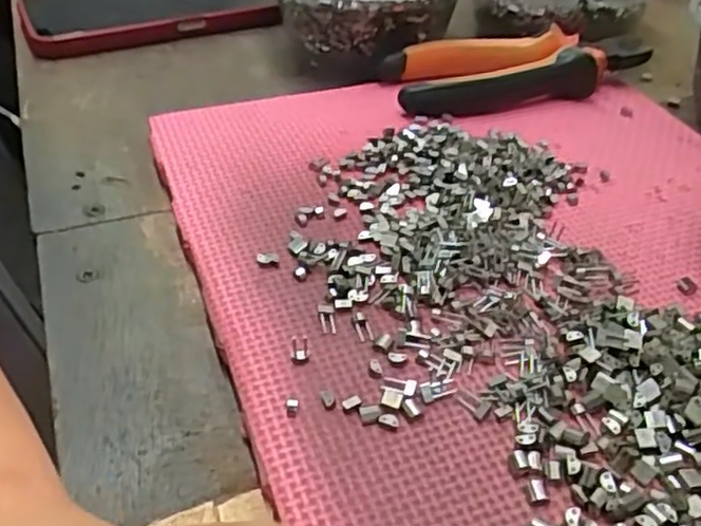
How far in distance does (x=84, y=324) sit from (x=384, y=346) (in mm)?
119

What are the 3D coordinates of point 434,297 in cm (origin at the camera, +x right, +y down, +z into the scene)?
(3.2, 1.3, 27.9)

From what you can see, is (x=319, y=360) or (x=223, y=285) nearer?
(x=319, y=360)

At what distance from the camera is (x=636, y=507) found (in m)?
0.215

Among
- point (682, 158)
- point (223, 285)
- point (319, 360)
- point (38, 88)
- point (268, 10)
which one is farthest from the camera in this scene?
point (268, 10)

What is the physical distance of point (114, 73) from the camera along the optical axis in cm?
44.8

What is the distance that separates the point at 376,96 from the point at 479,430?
0.222 m

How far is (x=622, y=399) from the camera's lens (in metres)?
0.244

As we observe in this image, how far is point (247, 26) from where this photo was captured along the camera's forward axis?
0.498 meters

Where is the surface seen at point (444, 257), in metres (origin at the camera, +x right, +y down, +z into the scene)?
(0.038, -0.002, 0.292)

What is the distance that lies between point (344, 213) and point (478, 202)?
59 mm

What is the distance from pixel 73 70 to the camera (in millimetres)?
445

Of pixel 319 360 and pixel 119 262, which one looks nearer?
pixel 319 360

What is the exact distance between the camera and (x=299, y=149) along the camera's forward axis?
35.3 cm

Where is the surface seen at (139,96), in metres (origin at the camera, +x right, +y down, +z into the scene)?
(-0.124, -0.098, 0.428)

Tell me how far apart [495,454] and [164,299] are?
14.7cm

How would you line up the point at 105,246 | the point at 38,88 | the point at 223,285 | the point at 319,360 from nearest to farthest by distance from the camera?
the point at 319,360 < the point at 223,285 < the point at 105,246 < the point at 38,88

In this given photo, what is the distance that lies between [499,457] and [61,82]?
344 millimetres

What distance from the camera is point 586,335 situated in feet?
0.859

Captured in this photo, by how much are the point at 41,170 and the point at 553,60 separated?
275 mm

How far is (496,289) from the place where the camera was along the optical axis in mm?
284

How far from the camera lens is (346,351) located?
26.0 cm

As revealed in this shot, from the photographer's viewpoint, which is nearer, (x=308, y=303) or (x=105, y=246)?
(x=308, y=303)
